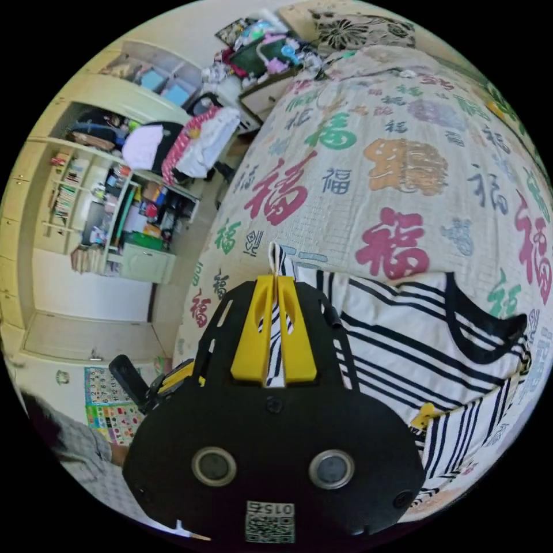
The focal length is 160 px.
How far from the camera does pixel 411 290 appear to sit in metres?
0.182

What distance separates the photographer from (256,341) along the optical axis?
0.235 feet

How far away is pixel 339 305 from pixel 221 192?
1.463 metres

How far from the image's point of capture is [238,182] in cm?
46.1

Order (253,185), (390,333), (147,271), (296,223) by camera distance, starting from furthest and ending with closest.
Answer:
(147,271) → (253,185) → (296,223) → (390,333)

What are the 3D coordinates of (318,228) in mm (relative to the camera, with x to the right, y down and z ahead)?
(70, -94, 275)

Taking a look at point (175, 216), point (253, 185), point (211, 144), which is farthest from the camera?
point (175, 216)

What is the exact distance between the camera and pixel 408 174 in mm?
189

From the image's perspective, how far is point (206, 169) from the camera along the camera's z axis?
25.22 inches

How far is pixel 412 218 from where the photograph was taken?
0.610 feet

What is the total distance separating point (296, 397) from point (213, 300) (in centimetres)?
41.5

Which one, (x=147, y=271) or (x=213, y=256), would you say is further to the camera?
(x=147, y=271)

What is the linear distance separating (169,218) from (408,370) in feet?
7.762

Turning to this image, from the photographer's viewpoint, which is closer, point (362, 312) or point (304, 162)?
point (362, 312)

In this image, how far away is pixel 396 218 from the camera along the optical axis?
20.2 centimetres

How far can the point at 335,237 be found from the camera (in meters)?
0.256

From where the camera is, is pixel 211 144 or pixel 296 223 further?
pixel 211 144

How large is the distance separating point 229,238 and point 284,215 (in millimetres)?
174

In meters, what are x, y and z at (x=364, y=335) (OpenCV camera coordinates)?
(0.125, 0.079, 0.210)

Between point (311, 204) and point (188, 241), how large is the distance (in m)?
1.615

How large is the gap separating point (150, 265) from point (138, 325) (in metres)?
1.142

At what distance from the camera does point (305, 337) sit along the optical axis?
0.073m

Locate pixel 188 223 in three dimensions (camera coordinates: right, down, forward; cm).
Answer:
(-100.5, -64.9, 158.7)
